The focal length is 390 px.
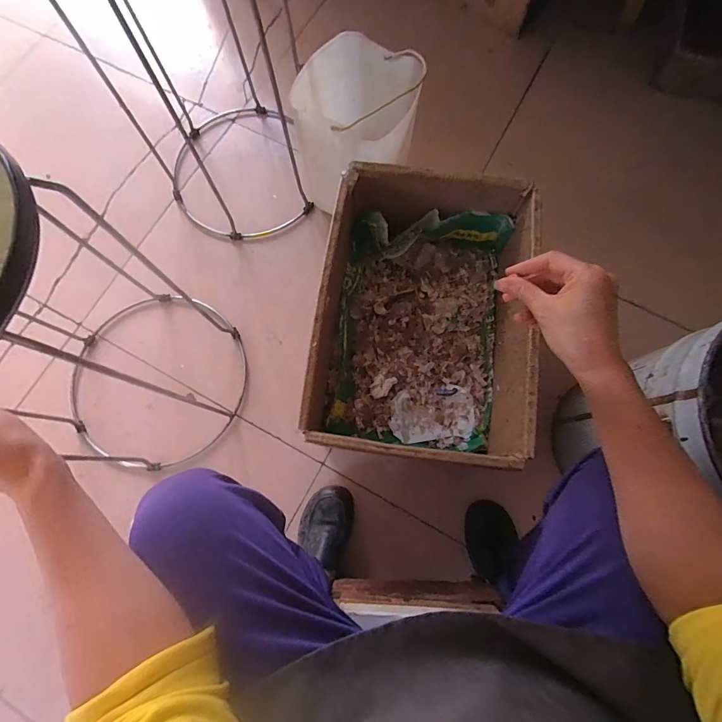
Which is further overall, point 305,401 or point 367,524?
point 367,524

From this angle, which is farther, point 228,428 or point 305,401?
point 228,428

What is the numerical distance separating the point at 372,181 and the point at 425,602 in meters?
0.69

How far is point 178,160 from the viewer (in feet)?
3.14

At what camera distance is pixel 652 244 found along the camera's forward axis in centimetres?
87.1

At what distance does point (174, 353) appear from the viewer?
846 millimetres

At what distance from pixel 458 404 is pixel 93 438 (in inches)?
29.38

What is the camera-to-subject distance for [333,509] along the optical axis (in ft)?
2.36

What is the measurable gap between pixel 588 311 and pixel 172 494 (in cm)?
40.0

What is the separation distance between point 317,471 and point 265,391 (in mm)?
196

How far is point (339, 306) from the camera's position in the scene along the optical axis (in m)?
0.77

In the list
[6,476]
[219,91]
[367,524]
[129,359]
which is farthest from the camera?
[219,91]

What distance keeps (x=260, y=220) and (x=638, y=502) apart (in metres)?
0.90

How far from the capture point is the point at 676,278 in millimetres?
857

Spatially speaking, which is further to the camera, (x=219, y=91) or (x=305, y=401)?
(x=219, y=91)

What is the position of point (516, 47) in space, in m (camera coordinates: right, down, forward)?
(0.431, -0.871, 1.085)

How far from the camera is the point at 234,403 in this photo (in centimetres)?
81.0

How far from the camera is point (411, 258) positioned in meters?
0.86

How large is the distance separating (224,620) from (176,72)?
1299mm

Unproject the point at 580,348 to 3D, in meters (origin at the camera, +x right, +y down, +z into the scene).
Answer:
(0.186, -0.010, 0.331)

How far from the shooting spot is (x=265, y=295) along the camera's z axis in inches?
34.52

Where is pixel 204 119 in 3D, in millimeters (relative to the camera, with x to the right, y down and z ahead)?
(-403, -621, 1005)

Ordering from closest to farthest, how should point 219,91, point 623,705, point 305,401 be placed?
point 623,705 → point 305,401 → point 219,91
